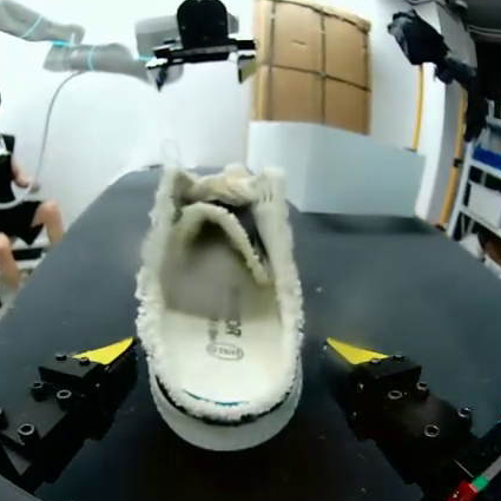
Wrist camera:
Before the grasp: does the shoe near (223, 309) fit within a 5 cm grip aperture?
nope
